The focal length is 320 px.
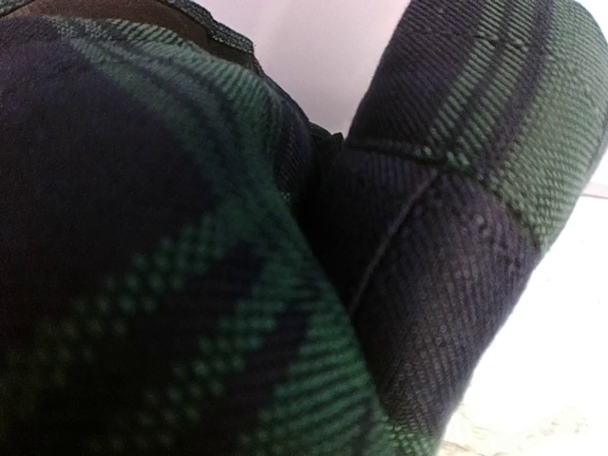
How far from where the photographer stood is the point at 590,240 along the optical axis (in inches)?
13.08

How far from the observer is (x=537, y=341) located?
11.48 inches

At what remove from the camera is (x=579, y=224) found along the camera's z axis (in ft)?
1.104

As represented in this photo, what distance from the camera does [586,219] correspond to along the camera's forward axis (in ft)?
1.115

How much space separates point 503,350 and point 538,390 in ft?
0.263

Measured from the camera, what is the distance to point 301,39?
1.230 ft

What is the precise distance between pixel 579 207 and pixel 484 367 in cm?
27.6

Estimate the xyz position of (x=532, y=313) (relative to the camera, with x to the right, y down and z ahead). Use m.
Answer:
(0.255, 0.090, 0.300)

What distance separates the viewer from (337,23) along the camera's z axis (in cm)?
38.7

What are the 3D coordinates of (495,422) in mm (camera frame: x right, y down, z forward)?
(200, 203, 266)

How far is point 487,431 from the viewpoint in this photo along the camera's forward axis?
26.2 cm

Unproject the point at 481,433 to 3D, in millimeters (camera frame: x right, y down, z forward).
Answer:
(182, 212, 262)

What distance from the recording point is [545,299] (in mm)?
305

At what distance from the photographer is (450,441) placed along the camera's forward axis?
0.259 meters
